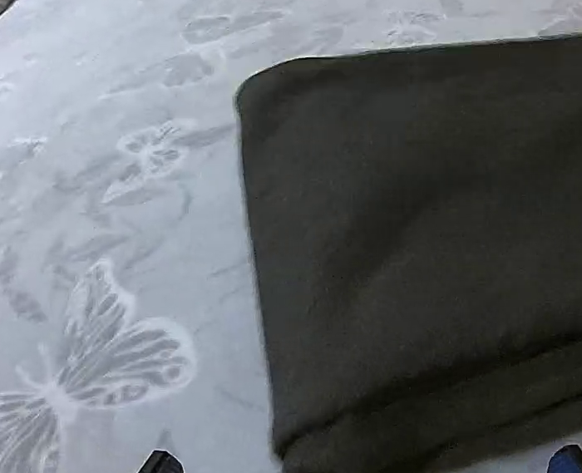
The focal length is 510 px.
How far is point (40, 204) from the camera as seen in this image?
31.9cm

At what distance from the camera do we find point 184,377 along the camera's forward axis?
0.195m

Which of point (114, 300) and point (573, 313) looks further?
point (114, 300)

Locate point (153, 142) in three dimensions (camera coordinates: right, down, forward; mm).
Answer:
(-90, -62, 325)

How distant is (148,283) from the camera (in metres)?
0.236

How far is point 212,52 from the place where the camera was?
0.406 meters

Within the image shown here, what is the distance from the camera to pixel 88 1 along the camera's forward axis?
0.729m

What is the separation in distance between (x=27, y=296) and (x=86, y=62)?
33.3 centimetres

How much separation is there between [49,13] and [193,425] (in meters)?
0.856

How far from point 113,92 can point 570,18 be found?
36.7 centimetres

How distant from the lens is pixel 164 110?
0.354 m

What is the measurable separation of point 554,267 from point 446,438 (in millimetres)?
67

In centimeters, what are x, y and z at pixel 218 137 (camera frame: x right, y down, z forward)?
(-4.4, -6.0, 30.6)

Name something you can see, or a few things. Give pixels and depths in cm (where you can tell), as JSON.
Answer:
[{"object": "bed", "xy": [98, 226], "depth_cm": 28.0}, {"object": "folded pants", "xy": [555, 244]}]

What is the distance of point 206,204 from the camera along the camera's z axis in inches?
10.39

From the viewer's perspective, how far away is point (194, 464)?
0.554 feet

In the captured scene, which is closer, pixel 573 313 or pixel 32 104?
pixel 573 313

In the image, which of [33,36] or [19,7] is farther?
[19,7]
